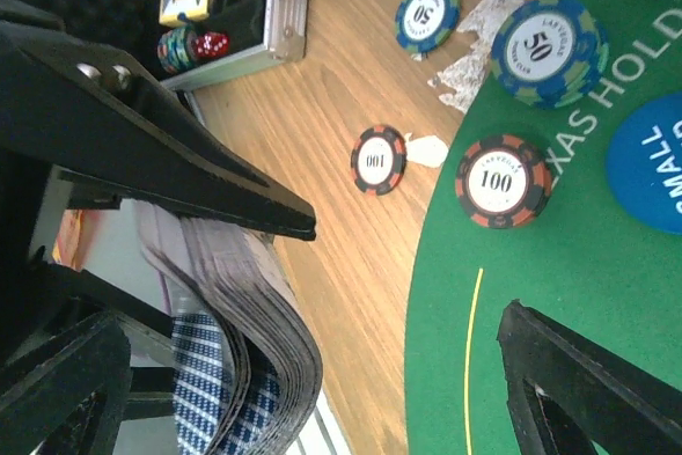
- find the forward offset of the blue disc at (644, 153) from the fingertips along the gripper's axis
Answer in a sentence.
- In the gripper's forward direction, the gap from the tips to the blue disc at (644, 153) measures 2.9 inches.
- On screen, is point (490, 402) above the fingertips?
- No.
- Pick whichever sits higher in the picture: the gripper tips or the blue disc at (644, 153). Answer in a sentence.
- The blue disc at (644, 153) is higher in the picture.
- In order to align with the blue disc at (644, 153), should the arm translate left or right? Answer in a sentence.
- To grasp the blue disc at (644, 153), the jaws have to slide right.
